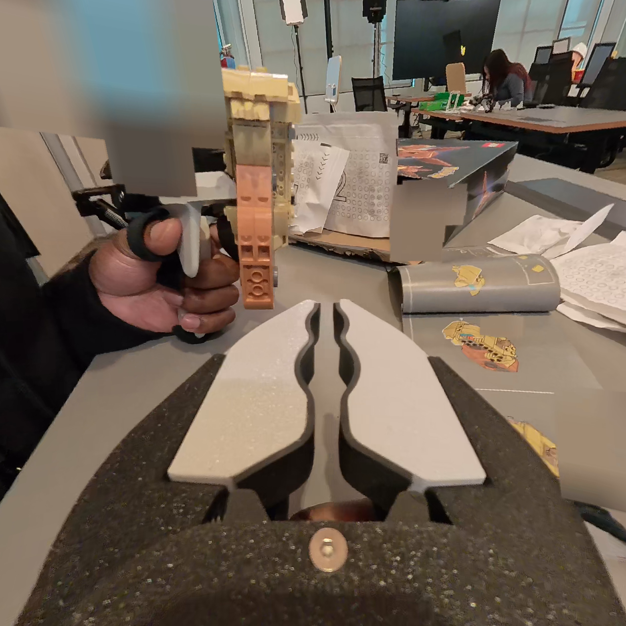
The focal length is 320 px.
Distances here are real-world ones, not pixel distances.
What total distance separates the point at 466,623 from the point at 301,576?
0.023 meters

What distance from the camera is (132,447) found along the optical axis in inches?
2.73

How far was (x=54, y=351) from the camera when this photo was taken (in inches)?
10.66

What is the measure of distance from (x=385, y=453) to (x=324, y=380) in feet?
0.571

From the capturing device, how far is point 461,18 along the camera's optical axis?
4404 mm

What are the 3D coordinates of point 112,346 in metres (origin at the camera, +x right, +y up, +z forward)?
(-0.174, -0.031, 0.292)

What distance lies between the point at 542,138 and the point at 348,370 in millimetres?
2726

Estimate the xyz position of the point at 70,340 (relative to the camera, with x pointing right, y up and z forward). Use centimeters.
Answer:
(-20.5, -2.6, 28.5)

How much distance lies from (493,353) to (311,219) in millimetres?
297

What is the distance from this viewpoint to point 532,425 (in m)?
0.187

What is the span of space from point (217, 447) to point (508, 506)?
5.8cm

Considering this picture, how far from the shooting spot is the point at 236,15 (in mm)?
5068

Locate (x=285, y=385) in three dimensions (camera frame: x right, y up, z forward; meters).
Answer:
(-0.007, -0.020, 0.084)

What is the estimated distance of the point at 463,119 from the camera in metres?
2.807

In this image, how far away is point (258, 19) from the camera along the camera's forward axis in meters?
5.260

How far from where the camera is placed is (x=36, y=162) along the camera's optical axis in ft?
8.470

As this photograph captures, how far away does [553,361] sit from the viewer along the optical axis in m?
0.226

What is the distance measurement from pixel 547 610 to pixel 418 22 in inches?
240.32
